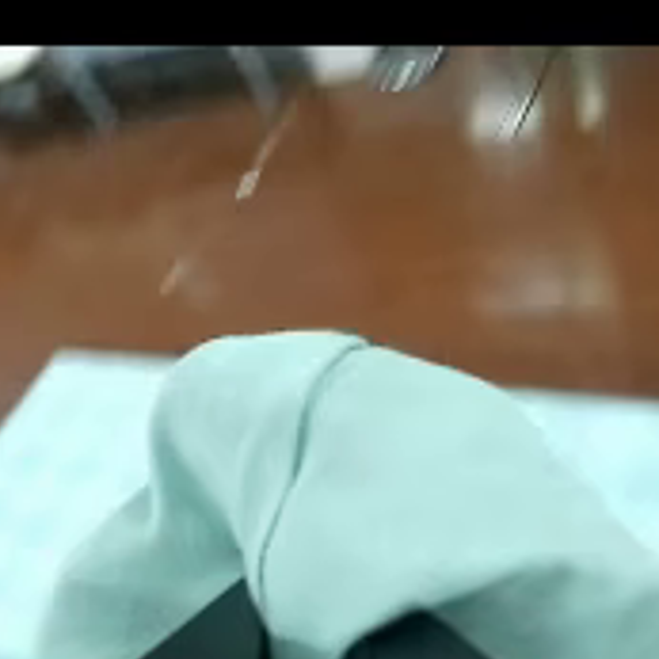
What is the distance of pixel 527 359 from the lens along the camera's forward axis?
0.772m

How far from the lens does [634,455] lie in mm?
658

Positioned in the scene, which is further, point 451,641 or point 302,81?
point 302,81

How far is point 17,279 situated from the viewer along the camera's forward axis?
121.2cm

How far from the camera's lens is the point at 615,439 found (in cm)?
67.4

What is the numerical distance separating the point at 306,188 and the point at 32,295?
1.299ft

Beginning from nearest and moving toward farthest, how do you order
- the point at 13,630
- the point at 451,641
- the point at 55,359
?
the point at 451,641 < the point at 13,630 < the point at 55,359

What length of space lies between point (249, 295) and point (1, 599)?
1.365 feet

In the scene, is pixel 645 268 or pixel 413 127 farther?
pixel 413 127

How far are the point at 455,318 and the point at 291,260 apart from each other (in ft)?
0.800

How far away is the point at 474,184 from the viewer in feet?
3.249

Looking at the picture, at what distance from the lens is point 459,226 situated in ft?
3.108

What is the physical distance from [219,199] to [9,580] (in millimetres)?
572

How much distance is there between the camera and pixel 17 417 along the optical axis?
38.63 inches

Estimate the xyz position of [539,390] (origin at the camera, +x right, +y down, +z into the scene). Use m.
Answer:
(0.176, 0.052, 0.740)

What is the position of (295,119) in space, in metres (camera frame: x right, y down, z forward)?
(-0.048, -0.290, 1.246)

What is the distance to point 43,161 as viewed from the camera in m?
1.458

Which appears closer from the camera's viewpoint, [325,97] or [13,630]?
[13,630]

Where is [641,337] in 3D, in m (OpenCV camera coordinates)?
(0.262, 0.007, 0.746)

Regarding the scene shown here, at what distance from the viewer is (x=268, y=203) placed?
1.116 m

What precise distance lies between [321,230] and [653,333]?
419 millimetres

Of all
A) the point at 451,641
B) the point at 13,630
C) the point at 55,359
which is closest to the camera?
the point at 451,641

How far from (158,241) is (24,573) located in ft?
1.627
